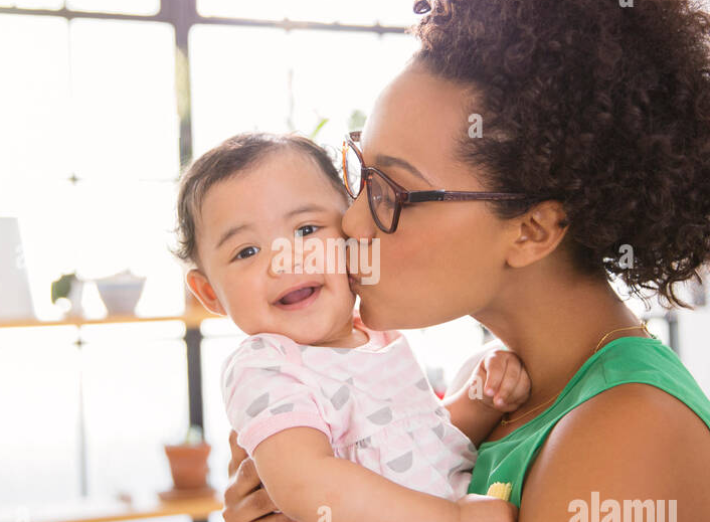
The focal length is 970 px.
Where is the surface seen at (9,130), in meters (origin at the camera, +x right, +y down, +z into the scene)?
(-1.22, -0.46, 3.40)

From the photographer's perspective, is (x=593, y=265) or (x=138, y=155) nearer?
(x=593, y=265)

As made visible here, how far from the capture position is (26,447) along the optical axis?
3335 mm

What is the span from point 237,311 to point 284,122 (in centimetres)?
272

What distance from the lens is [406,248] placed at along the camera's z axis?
3.48ft

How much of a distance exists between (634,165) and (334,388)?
1.34 ft

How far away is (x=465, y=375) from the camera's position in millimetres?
1364

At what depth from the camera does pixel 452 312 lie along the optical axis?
1075mm

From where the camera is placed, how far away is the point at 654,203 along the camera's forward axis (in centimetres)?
103

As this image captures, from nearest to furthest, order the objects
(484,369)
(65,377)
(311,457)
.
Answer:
1. (311,457)
2. (484,369)
3. (65,377)

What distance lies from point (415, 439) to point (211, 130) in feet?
8.99

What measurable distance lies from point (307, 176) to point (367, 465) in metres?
0.37

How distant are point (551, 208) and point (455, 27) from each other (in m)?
0.22

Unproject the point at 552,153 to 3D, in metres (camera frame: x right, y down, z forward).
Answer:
(0.20, -0.11, 1.00)

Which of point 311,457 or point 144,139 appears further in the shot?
point 144,139

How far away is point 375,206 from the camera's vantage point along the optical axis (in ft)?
3.53

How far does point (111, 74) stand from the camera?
355 centimetres

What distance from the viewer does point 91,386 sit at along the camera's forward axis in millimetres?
3446

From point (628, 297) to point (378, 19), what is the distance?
9.71 ft

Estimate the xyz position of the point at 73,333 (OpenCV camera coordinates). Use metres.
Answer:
(-1.01, 0.26, 3.43)

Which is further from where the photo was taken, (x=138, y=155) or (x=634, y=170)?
(x=138, y=155)

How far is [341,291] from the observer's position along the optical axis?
46.0 inches

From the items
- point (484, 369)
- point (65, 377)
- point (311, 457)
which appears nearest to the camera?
point (311, 457)
